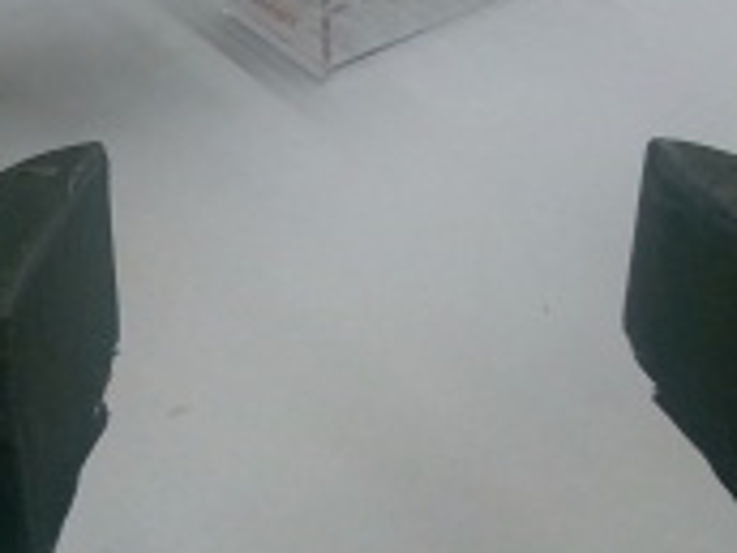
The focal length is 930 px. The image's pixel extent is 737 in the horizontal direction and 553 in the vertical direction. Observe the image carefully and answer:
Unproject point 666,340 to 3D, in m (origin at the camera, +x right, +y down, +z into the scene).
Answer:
(0.031, 0.007, 0.099)

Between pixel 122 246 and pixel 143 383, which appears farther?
pixel 122 246

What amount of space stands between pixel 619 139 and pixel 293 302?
0.144m

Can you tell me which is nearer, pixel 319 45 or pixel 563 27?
pixel 319 45

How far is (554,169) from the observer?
13.24 inches

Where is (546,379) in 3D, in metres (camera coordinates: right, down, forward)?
(0.049, 0.028, 0.267)

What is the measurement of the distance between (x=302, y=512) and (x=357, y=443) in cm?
2.5

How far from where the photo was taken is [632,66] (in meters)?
0.385

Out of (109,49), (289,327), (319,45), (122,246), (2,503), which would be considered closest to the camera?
(2,503)

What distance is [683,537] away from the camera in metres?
0.233

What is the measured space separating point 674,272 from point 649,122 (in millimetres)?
276

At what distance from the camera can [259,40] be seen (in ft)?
1.308

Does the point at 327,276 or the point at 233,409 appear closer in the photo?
the point at 233,409

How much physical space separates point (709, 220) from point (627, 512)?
16.3 cm

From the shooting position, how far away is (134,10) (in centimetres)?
41.8

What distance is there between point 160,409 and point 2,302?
0.192 m

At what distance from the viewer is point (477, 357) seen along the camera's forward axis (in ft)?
0.894

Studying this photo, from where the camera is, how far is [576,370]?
0.270 metres

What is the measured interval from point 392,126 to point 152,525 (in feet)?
0.596

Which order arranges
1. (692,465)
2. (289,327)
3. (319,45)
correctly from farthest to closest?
(319,45) > (289,327) > (692,465)

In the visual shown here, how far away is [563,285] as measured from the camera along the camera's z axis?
294mm

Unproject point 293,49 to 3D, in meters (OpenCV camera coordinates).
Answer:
(-0.032, -0.095, 0.383)

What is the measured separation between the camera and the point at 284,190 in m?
0.326
